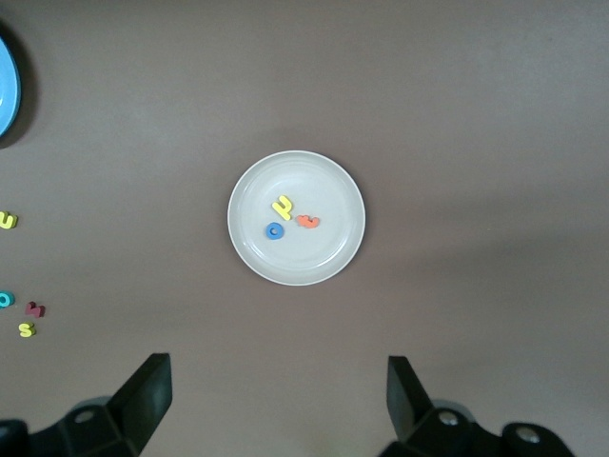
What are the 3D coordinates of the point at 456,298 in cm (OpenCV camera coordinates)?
(23.2, 10.6, 57.0)

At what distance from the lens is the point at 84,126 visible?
54.1cm

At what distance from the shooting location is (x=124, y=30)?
0.512m

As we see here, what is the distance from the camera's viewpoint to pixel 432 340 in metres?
0.587

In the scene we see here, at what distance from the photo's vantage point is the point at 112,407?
11.4 cm

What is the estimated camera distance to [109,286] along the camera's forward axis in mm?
594

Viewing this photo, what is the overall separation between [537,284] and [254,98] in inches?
19.95

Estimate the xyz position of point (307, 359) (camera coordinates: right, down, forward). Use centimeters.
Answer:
(0.2, 21.3, 60.5)

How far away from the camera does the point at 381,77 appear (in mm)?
509

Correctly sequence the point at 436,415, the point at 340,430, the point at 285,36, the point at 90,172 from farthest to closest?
the point at 340,430 > the point at 90,172 > the point at 285,36 > the point at 436,415

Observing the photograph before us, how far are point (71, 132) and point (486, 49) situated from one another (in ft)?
1.985

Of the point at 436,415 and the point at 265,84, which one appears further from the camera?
the point at 265,84

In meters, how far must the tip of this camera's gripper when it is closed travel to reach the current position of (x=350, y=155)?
0.412

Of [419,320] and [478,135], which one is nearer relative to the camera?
[478,135]

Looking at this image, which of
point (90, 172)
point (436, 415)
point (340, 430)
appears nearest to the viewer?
point (436, 415)

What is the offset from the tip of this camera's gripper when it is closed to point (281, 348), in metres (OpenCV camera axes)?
(-0.031, 0.135, 0.439)

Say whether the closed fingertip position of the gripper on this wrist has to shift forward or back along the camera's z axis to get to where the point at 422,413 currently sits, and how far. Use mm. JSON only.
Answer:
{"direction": "back", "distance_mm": 51}

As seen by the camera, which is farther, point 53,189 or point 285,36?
point 53,189

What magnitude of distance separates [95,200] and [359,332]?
0.461 meters

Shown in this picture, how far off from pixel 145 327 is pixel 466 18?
0.668 metres

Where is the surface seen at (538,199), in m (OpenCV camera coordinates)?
(0.338, -0.045, 0.533)

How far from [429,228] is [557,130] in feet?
0.724

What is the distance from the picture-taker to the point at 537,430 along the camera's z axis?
96 mm

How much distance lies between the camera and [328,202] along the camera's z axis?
543 mm

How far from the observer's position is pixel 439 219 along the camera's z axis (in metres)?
0.546

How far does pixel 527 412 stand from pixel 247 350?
1.561 ft

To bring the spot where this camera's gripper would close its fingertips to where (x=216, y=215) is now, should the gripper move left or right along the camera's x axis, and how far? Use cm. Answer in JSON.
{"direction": "left", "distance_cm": 12.7}
